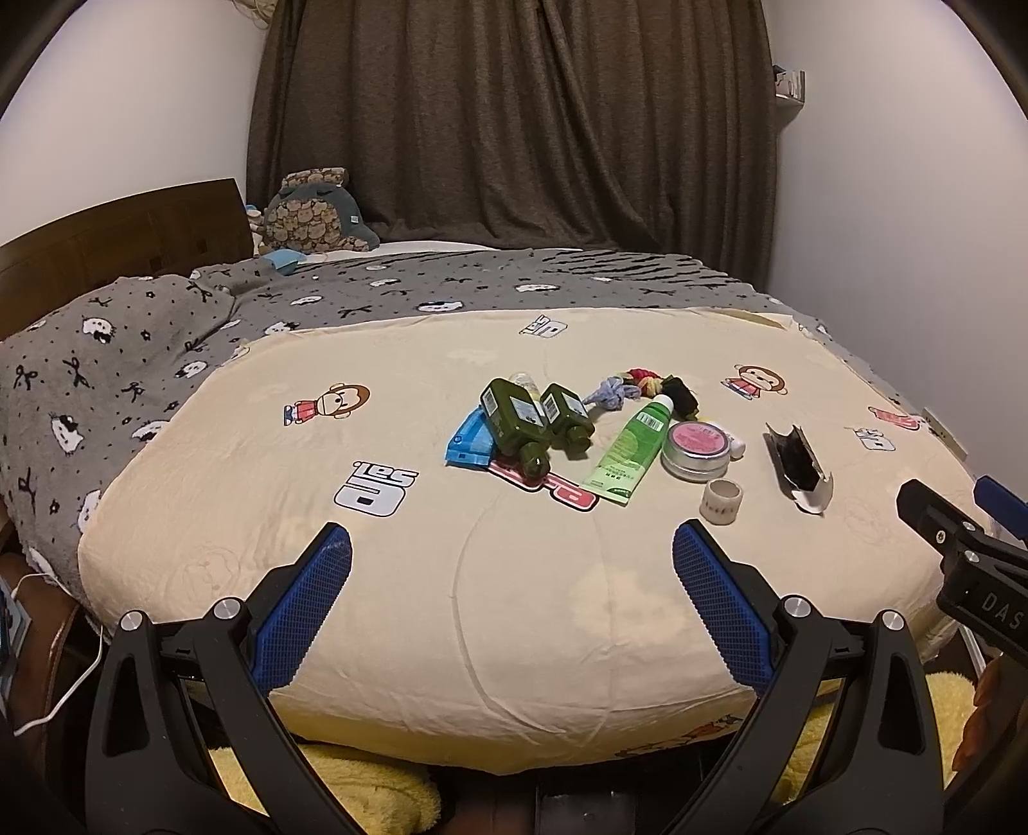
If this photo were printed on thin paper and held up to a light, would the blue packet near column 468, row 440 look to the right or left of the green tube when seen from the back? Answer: right
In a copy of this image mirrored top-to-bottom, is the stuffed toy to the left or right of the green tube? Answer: left
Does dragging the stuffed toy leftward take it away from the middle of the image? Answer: yes
